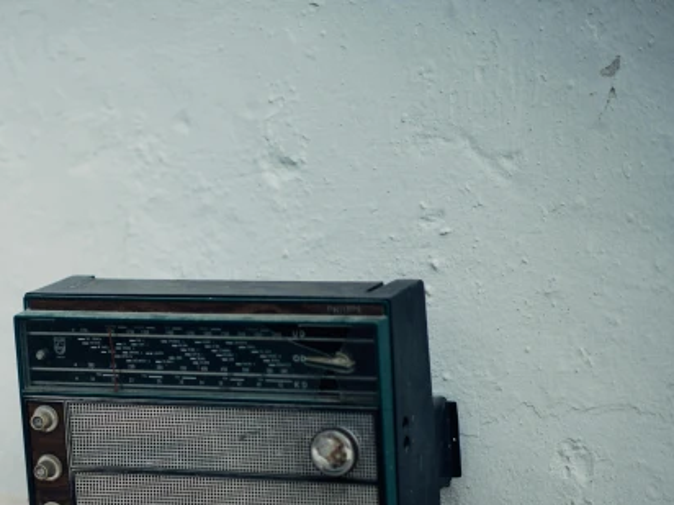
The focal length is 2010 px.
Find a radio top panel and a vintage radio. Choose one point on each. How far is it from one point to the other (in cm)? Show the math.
Radio top panel: pixel (210, 339), depth ≈ 144.7 cm
Vintage radio: pixel (234, 417), depth ≈ 145.0 cm
Offset in the image plane ≈ 5.9 cm
Depth offset = 145.0 - 144.7 = 0.3 cm
Distance = √(offset in the image plane² + depth offset²) = √(5.9² + 0.3²) = 5.9 cm
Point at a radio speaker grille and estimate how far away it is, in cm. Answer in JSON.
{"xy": [211, 440], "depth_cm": 146.1}
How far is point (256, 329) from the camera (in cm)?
142.9
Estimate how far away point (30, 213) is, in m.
1.767
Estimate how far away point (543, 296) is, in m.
1.557
